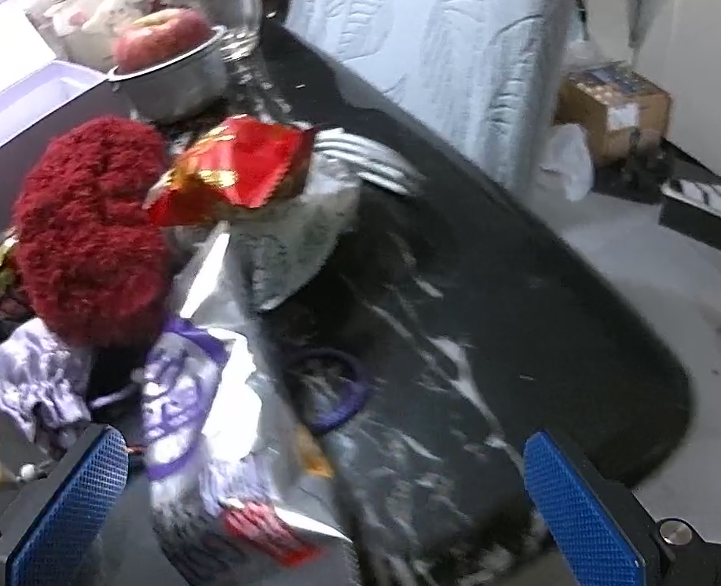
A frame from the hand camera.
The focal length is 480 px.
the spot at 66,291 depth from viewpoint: 145 mm
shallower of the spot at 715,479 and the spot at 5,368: The spot at 5,368
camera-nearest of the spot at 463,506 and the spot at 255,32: The spot at 463,506
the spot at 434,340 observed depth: 175 mm
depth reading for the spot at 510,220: 214 mm
